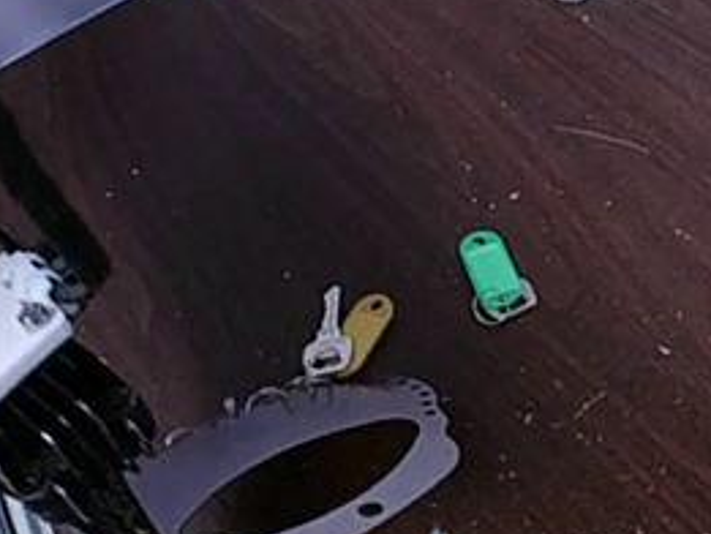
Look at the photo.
Is the spot at x=290, y=227 less than 70 cm from the camera?
Answer:
Yes
Compute the depth of the spot at x=518, y=350 in camera coordinates. Answer in a sentence.
Answer:
It's about 42.5 cm away.
The spot at x=281, y=301 is how far from the camera? Tell me briefly.
Answer:
Somewhere near 47.6 cm.
Any idea how far the spot at x=535, y=66 is from the spot at x=290, y=508? Answer in a sentence.
Answer:
I'd say 29.9 cm.
Now find how far the spot at x=290, y=227 is from the spot at x=679, y=524. Tell me briefly.
Answer:
25.9 cm
Compute the depth of the spot at x=290, y=508 in camera coordinates. Answer in a sentence.
Answer:
I'd estimate 40.2 cm.
